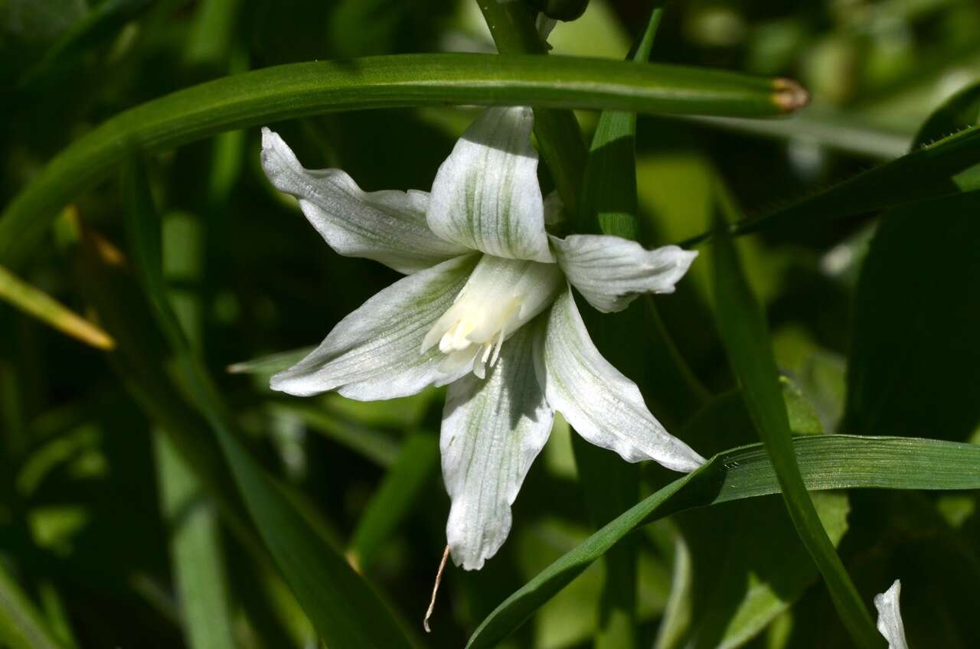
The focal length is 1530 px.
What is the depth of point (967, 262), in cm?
17.7
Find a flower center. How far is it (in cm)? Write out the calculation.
Position in the image: (492, 310)
Edges: (441, 366), (556, 264)
Apparent size = √((556 − 441)² + (366 − 264)²) = 154 px
Physical size ≈ 1.5 cm
Distance = focal length × physical size ÷ apparent size = 1530 × 1.5 ÷ 154 = 14.9 cm
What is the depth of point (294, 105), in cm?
14.7
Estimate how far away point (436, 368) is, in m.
0.151
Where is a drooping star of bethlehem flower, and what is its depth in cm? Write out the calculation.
Position in the image: (481, 318)
Edges: (269, 131), (669, 467)
Apparent size = √((669 − 269)² + (467 − 131)²) = 522 px
Physical size ≈ 5.0 cm
Distance = focal length × physical size ÷ apparent size = 1530 × 5.0 ÷ 522 = 14.7 cm
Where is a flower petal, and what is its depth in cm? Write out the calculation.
Position in the image: (491, 449)
Edges: (464, 567), (521, 330)
Apparent size = √((521 − 464)² + (567 − 330)²) = 244 px
Physical size ≈ 2.4 cm
Distance = focal length × physical size ÷ apparent size = 1530 × 2.4 ÷ 244 = 15.0 cm
